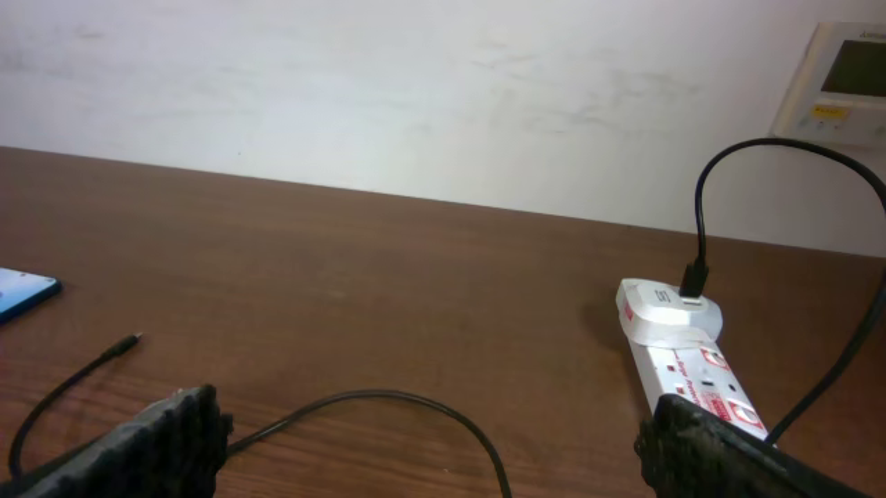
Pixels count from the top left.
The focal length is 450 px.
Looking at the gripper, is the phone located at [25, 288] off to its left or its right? That's left.
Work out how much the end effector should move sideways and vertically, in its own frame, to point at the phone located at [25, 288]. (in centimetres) You'd move 35.2 cm left and 11.7 cm down.
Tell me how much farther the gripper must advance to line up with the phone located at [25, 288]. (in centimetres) I'd say 25.4 cm.
